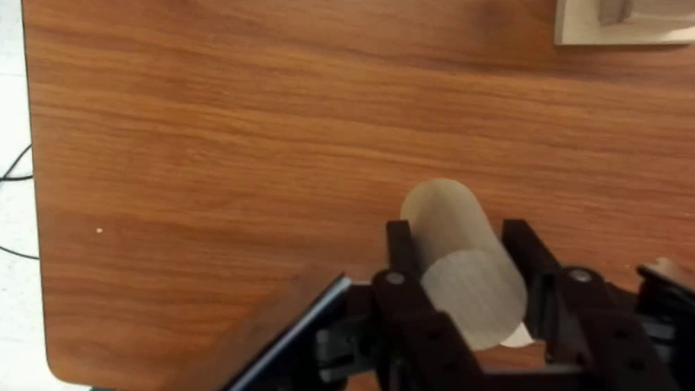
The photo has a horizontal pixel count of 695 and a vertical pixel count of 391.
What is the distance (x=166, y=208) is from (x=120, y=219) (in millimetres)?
28

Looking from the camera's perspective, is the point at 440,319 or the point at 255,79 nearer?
the point at 440,319

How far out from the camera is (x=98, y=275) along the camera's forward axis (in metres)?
0.30

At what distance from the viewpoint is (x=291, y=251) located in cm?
27.9

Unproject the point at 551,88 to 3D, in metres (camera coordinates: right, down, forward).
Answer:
(0.097, -0.051, 0.237)

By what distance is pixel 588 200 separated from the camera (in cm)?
25.0

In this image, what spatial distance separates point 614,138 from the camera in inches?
9.45

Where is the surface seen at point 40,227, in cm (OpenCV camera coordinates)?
(-17.1, 1.8, 29.5)

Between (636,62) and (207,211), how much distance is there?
8.86 inches

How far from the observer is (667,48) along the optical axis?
8.91 inches

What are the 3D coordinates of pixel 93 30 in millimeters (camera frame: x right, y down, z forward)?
(-123, -80, 257)

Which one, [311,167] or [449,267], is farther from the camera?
[311,167]

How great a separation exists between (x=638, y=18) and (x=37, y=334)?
1504 millimetres

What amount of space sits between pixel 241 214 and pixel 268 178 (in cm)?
2.5

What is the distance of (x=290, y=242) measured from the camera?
0.910ft

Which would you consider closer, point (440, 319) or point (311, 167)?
point (440, 319)

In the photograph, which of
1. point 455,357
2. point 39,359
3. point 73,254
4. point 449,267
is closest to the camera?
point 455,357

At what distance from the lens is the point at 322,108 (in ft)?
0.83

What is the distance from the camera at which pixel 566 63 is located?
9.19 inches

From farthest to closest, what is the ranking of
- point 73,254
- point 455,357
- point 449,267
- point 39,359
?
point 39,359
point 73,254
point 449,267
point 455,357

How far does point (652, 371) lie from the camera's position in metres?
0.08

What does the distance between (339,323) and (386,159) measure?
0.495 feet

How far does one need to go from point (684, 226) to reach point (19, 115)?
4.250ft
